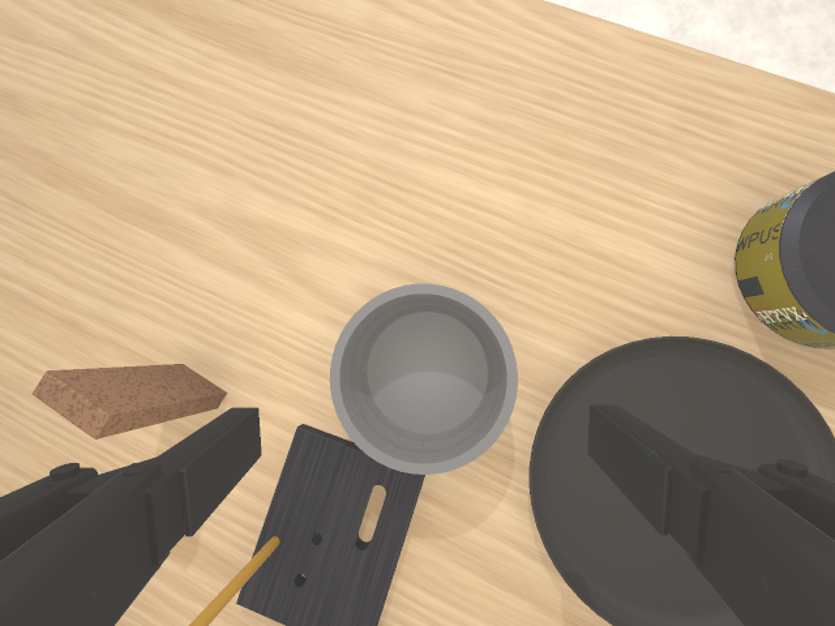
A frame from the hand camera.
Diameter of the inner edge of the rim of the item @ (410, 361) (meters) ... 0.076 metres
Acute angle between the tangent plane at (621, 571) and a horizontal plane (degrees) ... 0°
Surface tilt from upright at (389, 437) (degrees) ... 8°
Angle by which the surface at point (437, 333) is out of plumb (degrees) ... 90°
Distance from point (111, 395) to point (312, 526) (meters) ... 0.114 metres
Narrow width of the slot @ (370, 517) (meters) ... 0.008 metres
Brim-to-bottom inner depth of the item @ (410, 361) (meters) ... 0.037 metres
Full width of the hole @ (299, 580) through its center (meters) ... 0.007 metres
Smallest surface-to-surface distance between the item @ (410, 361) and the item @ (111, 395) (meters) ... 0.075 metres
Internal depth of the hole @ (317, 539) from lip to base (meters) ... 0.004 metres
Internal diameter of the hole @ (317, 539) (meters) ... 0.006 metres
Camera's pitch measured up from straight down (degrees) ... 8°
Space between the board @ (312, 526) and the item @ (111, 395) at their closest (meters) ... 0.049 metres
